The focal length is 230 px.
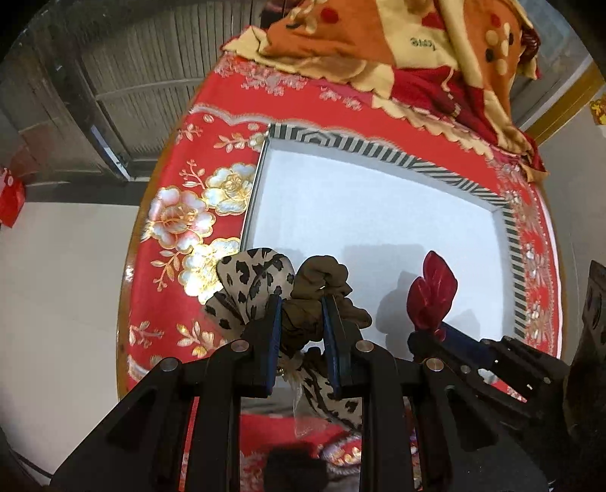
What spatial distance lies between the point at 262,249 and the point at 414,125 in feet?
0.97

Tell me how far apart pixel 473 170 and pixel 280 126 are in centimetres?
30.7

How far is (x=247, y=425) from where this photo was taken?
0.15 meters

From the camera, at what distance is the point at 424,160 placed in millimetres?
202

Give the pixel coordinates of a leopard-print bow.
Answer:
(250, 280)

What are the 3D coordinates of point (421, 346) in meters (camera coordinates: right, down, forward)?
(0.079, 0.064, 0.128)

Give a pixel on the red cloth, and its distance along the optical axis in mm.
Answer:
(181,212), 179 mm

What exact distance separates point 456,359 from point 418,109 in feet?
1.14

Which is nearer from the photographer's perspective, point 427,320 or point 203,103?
point 427,320

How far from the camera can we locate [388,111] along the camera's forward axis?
27.1 cm

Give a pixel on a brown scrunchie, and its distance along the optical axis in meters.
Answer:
[322, 288], 0.123 meters

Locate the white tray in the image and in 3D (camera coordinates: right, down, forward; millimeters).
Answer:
(378, 212), at (76, -34, 215)

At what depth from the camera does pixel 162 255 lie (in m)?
0.16

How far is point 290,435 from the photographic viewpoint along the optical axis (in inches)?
5.83

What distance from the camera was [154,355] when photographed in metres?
0.14

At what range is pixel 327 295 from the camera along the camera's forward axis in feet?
0.38

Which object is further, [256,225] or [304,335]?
[256,225]

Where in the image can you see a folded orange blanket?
[397,45]

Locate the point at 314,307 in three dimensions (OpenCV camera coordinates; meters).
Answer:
(0.007, 0.030, 0.114)

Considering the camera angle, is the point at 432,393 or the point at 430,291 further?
the point at 430,291

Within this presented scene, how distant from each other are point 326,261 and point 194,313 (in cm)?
11.4

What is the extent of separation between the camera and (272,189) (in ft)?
0.67
